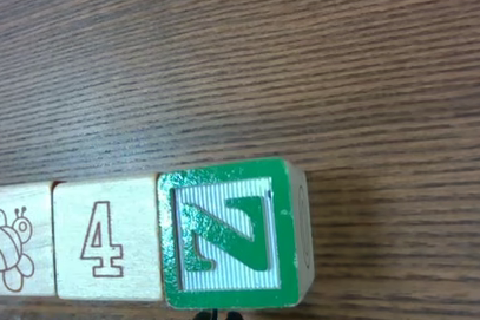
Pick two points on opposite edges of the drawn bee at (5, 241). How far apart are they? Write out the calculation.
Real size: about 2.0 cm
Edges: (4, 213), (8, 289)
Size in the image = sqrt((8 - 4)^2 + (289 - 213)^2) = 76 px
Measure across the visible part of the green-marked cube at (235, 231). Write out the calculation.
Real size: about 3.0 cm
Edges: (229, 164), (242, 308)
Size in the image = sqrt((242 - 229)^2 + (308 - 164)^2) = 145 px
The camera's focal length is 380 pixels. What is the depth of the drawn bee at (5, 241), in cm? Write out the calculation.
Depth = focal length * real size / size in the image = 380 * 2.0 / 76 = 10.0 cm
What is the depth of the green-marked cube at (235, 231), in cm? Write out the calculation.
Depth = focal length * real size / size in the image = 380 * 3.0 / 145 = 7.9 cm
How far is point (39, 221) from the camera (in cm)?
9.8
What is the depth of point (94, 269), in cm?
9.2
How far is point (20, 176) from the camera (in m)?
0.141
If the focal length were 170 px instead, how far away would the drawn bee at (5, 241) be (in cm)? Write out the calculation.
Depth = focal length * real size / size in the image = 170 * 2.0 / 76 = 4.5 cm
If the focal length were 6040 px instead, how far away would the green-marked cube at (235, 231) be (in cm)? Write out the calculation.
Depth = focal length * real size / size in the image = 6040 * 3.0 / 145 = 125.0 cm
